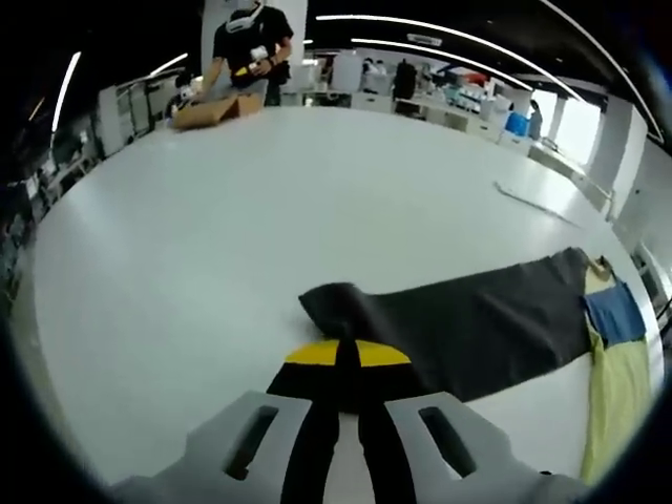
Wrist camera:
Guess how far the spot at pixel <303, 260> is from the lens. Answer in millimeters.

Looking through the camera, the spot at pixel <303, 260> is about 199 mm away.

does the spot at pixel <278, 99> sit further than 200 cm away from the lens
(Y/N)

N

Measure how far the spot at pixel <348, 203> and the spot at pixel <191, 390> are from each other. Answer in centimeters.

In the real scene, the spot at pixel <348, 203> and the spot at pixel <191, 390> are separated by 25.5 cm, point to point.

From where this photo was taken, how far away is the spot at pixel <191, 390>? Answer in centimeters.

The distance from the camera to the spot at pixel <191, 390> is 10.6 cm.

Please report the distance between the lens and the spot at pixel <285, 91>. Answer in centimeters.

Looking through the camera, the spot at pixel <285, 91> is about 198.6 cm away.

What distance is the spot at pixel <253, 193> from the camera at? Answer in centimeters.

The spot at pixel <253, 193> lies at roughly 28.2 cm from the camera.

